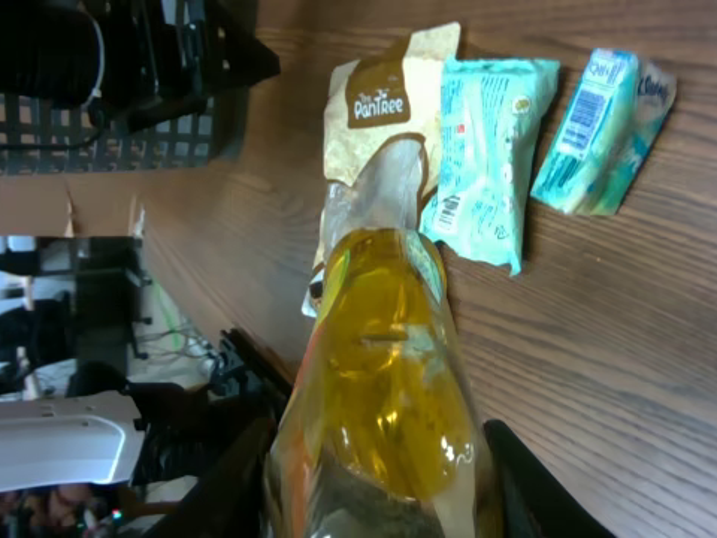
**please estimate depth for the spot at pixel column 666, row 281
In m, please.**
0.236

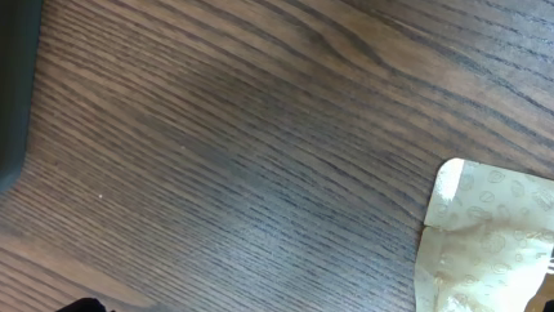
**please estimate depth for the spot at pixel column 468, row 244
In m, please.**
0.158

